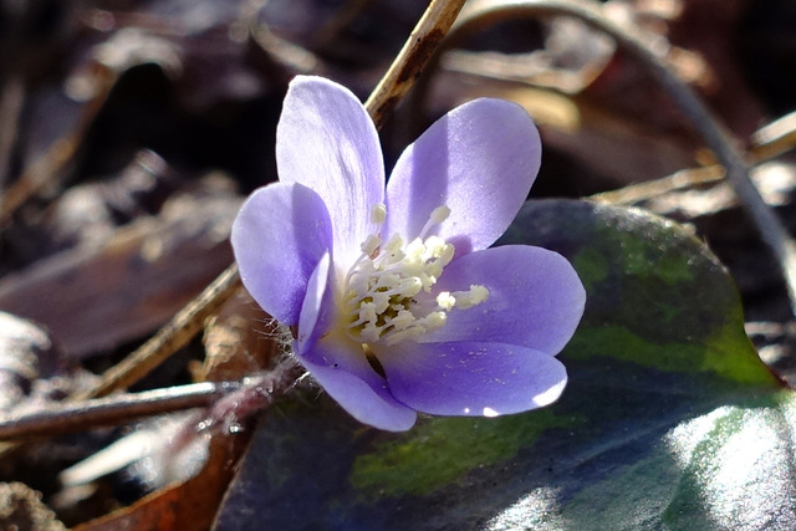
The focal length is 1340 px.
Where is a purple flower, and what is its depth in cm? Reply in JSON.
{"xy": [408, 261], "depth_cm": 8.1}
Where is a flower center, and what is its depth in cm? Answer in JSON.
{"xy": [401, 285], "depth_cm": 8.1}
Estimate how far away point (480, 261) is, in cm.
8.2
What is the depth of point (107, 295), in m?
0.118
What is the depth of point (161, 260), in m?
0.119
